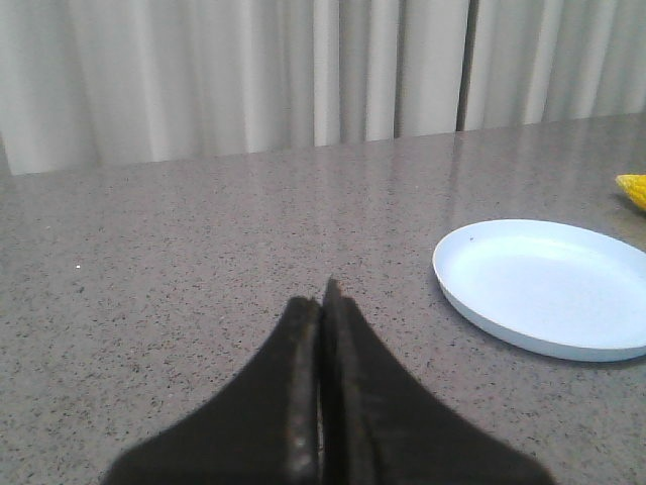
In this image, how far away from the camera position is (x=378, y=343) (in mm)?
95

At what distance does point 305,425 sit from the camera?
0.068m

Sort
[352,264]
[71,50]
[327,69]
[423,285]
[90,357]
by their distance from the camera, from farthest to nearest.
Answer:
[327,69] > [71,50] > [352,264] > [423,285] > [90,357]

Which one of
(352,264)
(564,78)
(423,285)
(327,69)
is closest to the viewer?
(423,285)

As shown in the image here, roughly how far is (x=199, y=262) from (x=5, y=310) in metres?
0.154

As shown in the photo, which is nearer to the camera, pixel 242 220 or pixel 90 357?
pixel 90 357

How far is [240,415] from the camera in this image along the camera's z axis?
0.227 ft

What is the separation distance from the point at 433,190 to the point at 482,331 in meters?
0.274

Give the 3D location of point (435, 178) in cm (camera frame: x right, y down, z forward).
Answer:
(14.6, -5.4, 64.7)

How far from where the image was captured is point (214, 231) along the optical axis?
0.514m

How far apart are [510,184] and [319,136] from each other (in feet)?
0.978

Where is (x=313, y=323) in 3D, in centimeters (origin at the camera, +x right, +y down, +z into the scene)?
(-0.2, 2.2, 10.6)

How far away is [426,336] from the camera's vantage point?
358 millimetres

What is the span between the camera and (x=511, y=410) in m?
0.296

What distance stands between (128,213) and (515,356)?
16.69 inches

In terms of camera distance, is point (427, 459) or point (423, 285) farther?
point (423, 285)

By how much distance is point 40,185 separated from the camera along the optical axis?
640 mm

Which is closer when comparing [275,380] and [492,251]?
[275,380]

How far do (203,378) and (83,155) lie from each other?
498 mm

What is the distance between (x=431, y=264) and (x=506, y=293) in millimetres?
71

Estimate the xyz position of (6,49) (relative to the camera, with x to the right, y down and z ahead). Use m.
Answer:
(-0.386, -0.208, 0.606)

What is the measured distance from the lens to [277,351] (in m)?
0.091

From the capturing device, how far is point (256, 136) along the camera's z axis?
747mm
